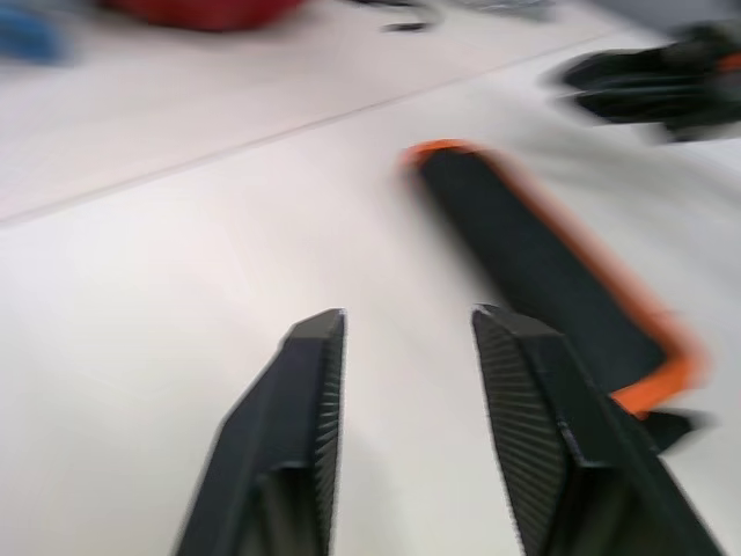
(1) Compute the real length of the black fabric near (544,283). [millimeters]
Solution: 147
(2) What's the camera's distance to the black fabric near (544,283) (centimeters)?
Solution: 20.4
